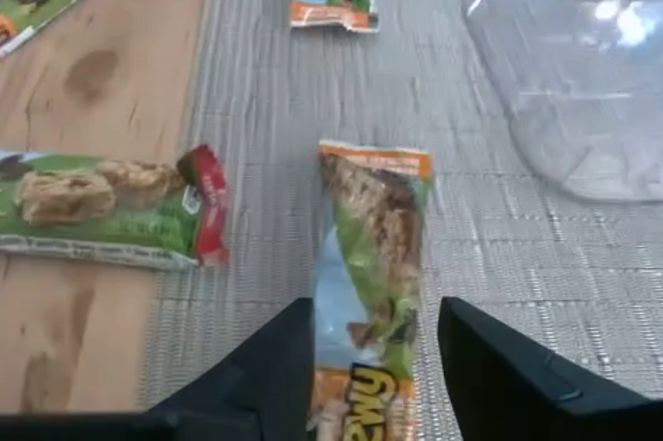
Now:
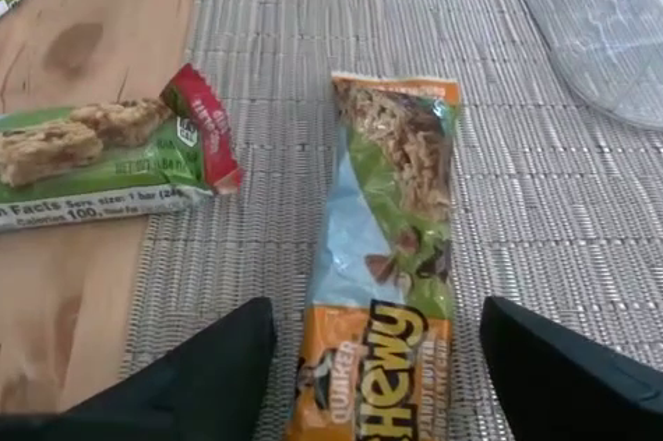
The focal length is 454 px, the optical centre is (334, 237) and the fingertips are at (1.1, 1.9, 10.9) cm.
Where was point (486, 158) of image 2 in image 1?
[452, 225]
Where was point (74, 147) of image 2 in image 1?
[91, 198]
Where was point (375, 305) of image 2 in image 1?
[355, 368]
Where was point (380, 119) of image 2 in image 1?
[362, 196]
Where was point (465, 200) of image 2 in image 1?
[433, 264]
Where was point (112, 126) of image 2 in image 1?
[128, 185]
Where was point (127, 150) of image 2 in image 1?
[135, 210]
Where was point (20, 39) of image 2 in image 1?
[44, 61]
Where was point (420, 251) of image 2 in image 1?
[394, 320]
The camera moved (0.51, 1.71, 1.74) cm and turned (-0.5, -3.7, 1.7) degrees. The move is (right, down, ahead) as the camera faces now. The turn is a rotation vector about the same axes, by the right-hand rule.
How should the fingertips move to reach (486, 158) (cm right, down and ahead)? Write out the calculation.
In image 1: (452, 225)
Lens distortion: small
Corrected for the turn = (452, 225) rotated by (0.5, 3.7, -1.7) degrees = (483, 217)
Disparity in y = 217 - 158 = 59 px
Pixels from centre = 217 - 237 = -20 px
Depth = (focal length * move down - pixels from centre * move ahead) / disparity = (454 * 1.71 - (-20) * 1.74) / 59 = (776.34 - (-34.8)) / 59 = 811.14 / 59 = 13.7 cm
Right of the camera = (x - centre x) * depth / focal length = (486 - 334) * 13.7 / 454 = 4.6 cm
Down from the camera = (y - centre y) * depth / focal length = (158 - 237) * 13.7 / 454 = -2.4 cm
Offset = (right, down, depth) - fingertips = (4.6, -2.4, 13.7) - (1.1, 1.9, 10.9) = (3.5, -4.3, 2.8) cm
Is that point where the fingertips would close? no
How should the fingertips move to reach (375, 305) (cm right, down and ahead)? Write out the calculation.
In image 1: (355, 368)
Lens distortion: small
Corrected for the turn = (355, 368) rotated by (0.5, 3.7, -1.7) degrees = (388, 363)
Disparity in y = 363 - 305 = 58 px
Pixels from centre = 363 - 237 = 126 px
Depth = (focal length * move down - pixels from centre * move ahead) / disparity = (454 * 1.71 - 126 * 1.74) / 58 = (776.34 - 219.24) / 58 = 557.1 / 58 = 9.6 cm
Right of the camera = (x - centre x) * depth / focal length = (375 - 334) * 9.6 / 454 = 0.9 cm
Down from the camera = (y - centre y) * depth / focal length = (305 - 237) * 9.6 / 454 = 1.4 cm
Offset = (right, down, depth) - fingertips = (0.9, 1.4, 9.6) - (1.1, 1.9, 10.9) = (-0.2, -0.5, -1.3) cm
Is that point where the fingertips would close? yes
